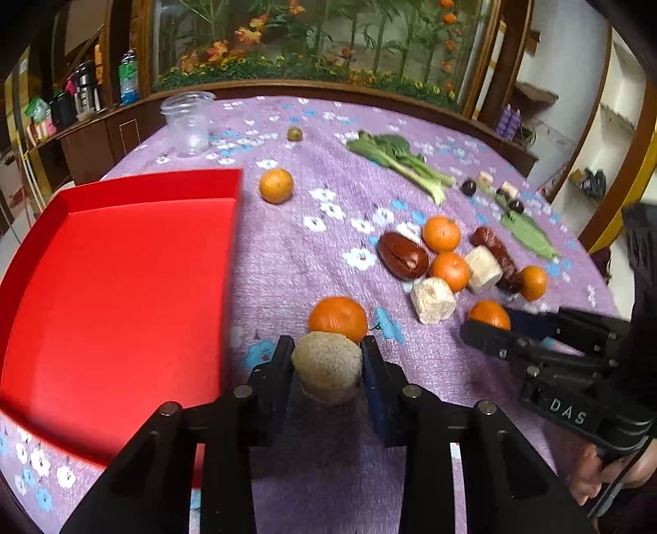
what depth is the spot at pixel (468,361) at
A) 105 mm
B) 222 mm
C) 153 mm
C)

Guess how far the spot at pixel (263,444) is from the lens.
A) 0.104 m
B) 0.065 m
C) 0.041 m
B)

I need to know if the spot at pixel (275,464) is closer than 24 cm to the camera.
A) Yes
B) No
A)

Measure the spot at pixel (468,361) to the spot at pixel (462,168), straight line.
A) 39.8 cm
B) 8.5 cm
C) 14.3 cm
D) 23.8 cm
A)

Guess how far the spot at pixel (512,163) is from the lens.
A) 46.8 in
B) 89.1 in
A)

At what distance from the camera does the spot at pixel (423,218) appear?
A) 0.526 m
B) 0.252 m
B)

